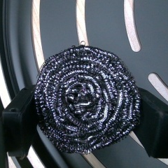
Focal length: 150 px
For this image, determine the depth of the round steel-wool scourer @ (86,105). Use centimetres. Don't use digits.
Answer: six centimetres
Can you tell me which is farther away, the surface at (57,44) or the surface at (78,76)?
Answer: the surface at (57,44)
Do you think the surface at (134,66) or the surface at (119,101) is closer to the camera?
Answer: the surface at (119,101)
